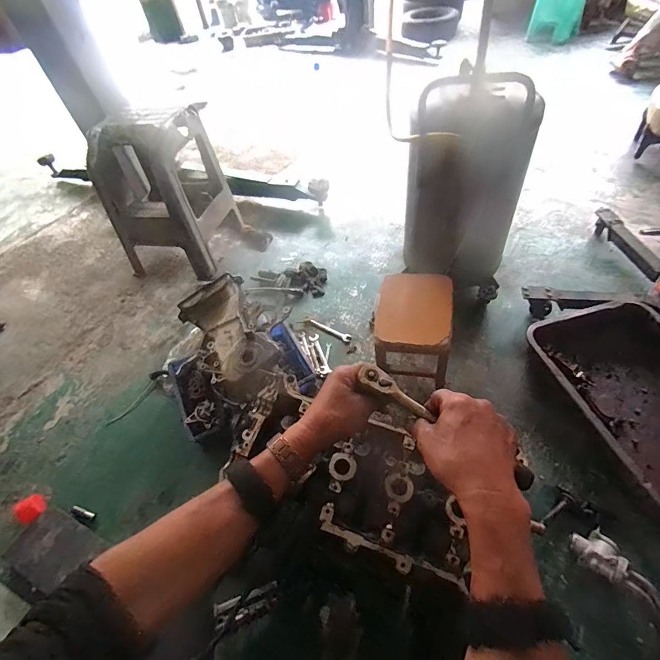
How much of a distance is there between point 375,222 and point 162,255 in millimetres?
1045

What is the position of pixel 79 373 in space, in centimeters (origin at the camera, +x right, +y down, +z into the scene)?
(-97.6, 16.8, 141.1)

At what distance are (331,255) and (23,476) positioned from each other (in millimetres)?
1400

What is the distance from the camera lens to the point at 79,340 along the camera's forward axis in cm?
152.7

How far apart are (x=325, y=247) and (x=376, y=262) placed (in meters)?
0.271

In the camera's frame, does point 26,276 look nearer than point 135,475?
No

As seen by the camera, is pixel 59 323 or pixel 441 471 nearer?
pixel 441 471

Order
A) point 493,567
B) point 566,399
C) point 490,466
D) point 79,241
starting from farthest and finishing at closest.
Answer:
point 79,241, point 566,399, point 490,466, point 493,567

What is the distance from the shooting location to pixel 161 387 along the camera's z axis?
1304 millimetres

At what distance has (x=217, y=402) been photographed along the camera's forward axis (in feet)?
3.675

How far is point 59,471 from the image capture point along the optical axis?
1.144m

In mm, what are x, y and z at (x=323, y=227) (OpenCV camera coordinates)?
(-33, -524, 1855)

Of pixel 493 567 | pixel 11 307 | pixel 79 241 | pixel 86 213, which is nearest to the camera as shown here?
pixel 493 567

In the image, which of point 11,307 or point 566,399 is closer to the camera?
point 566,399

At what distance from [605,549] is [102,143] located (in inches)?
80.71

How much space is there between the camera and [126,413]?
1.274m

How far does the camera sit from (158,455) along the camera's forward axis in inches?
46.57

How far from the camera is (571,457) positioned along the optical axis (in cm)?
97.1

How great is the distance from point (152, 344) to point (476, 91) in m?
1.392

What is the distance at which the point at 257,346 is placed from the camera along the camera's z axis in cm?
108.3

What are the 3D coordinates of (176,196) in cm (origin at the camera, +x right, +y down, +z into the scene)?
(-59.9, -52.1, 140.7)

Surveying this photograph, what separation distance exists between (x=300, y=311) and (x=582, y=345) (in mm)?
969

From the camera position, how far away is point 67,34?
1.569 metres
